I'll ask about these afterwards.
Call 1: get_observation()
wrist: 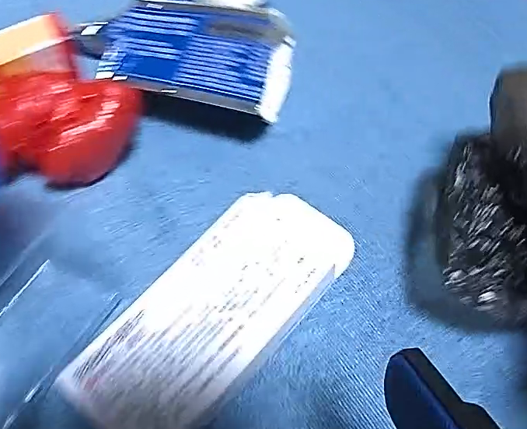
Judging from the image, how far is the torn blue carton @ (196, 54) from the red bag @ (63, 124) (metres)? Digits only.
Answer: 0.068
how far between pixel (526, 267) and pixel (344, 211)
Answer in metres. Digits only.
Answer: 0.083
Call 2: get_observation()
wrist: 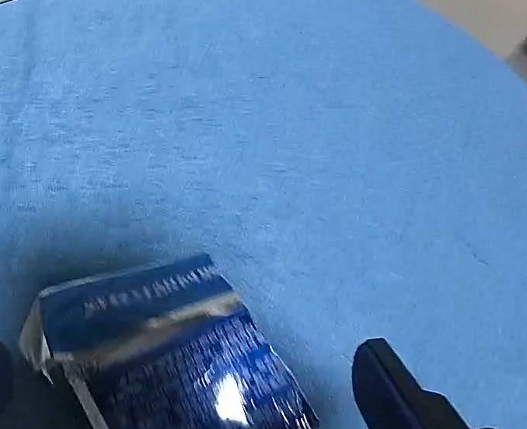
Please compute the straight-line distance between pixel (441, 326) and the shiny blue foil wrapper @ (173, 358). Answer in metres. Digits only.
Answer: 0.135
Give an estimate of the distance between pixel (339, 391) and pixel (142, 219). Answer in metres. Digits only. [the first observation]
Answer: 0.106
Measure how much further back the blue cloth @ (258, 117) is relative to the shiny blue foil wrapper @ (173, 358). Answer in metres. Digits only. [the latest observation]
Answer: 0.104
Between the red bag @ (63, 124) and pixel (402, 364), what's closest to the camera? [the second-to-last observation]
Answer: pixel (402, 364)
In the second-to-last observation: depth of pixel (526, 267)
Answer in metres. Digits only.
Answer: 0.148
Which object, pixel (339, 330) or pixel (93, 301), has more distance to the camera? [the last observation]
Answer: pixel (339, 330)
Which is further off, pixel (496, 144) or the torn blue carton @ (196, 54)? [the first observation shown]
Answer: torn blue carton @ (196, 54)
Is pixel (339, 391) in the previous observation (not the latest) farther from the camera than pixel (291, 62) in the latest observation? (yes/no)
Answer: No
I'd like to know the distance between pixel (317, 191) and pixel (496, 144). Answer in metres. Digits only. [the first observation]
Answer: 0.083
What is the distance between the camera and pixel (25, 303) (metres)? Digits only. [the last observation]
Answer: 0.172
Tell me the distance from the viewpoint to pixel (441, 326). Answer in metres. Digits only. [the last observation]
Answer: 0.219
